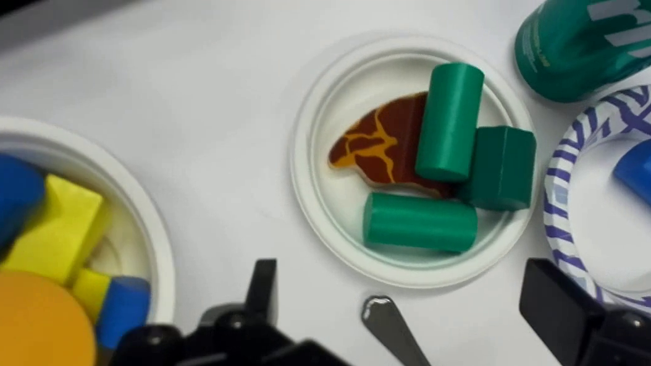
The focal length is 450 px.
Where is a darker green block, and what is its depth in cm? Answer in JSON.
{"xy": [501, 166], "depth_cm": 24.8}
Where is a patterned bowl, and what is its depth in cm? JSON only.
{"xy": [559, 179], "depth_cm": 25.6}
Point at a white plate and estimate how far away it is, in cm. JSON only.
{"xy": [310, 173], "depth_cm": 26.9}
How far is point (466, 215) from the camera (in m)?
0.26
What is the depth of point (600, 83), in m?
0.26
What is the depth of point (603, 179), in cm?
29.5
